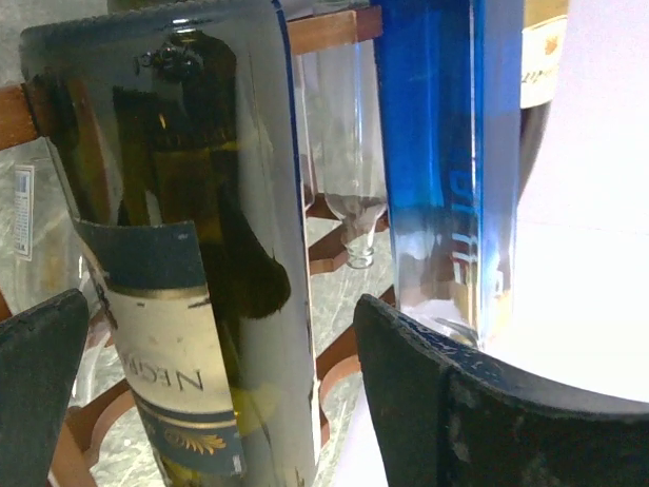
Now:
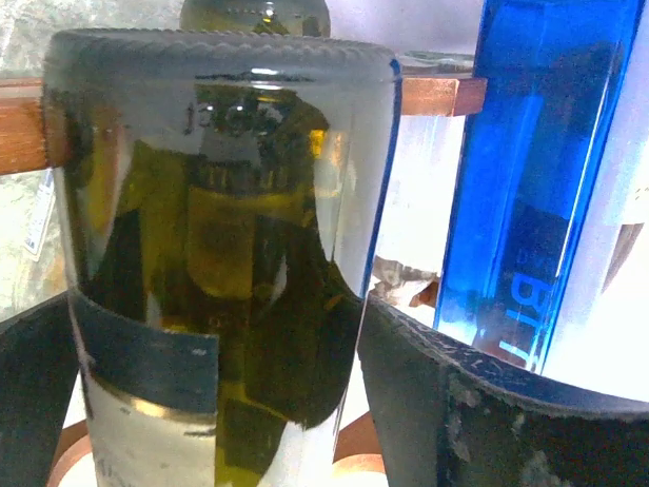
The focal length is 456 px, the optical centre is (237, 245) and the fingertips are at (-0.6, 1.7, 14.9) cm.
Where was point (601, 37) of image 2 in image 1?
out of view
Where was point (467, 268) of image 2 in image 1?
[408, 178]
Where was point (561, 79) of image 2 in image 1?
out of view
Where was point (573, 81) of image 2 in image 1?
out of view
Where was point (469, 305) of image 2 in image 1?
[420, 214]
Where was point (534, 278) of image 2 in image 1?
[462, 172]
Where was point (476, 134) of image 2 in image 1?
[387, 54]
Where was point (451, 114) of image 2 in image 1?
[356, 40]
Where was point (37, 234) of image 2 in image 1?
[25, 237]
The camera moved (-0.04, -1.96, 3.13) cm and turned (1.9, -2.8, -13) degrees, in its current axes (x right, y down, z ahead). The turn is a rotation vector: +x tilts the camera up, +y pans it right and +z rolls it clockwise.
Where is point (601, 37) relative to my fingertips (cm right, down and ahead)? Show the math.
Same point in image 1: out of view, so can't triangulate
Depth by eye ≈ 17.1 cm
Right of the camera ≈ 13.8 cm
Down from the camera ≈ -7.9 cm
From the fingertips = (right, down, depth) − fingertips = (13.8, -7.9, 17.1) − (-0.6, 1.7, 14.9) = (14.4, -9.6, 2.2) cm
Would the fingertips close on that exact spot? no
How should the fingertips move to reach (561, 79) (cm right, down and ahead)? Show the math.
Same point in image 1: out of view, so can't triangulate
Depth by eye ≈ 18.4 cm
Right of the camera ≈ 13.2 cm
Down from the camera ≈ -6.8 cm
From the fingertips = (right, down, depth) − fingertips = (13.2, -6.8, 18.4) − (-0.6, 1.7, 14.9) = (13.8, -8.5, 3.5) cm
Would the fingertips close on that exact spot? no
